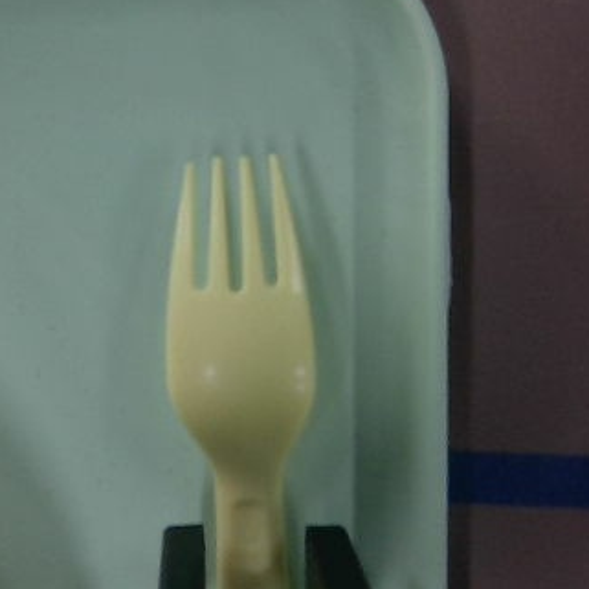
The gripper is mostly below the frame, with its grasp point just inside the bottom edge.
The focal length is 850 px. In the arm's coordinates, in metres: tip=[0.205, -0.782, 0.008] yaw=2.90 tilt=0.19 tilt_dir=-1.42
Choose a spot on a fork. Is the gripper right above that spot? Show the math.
Fork: at (241, 366)
Where the gripper would land: (254, 581)
Gap right in the image ≈ -0.001 m
Gap up in the image ≈ 0.041 m
Image right, in the arm's axes = (cos(yaw), sin(yaw)) = (cos(2.90), sin(2.90)) = (-0.971, 0.239)
Image up, in the arm's axes = (-sin(yaw), cos(yaw)) = (-0.239, -0.971)
Move = gap right × image right + gap up × image up = -0.001 × (-0.971, 0.239) + 0.041 × (-0.239, -0.971) = (-0.009, -0.040) m
Goal = tip + move = (0.205, -0.782) + (-0.009, -0.040) = (0.196, -0.822) m
Length of the move = √((-0.009)² + (-0.040)²) = 0.041 m
Lined up (within 0.02 m)? 0.041 ≥ 0.02, so no
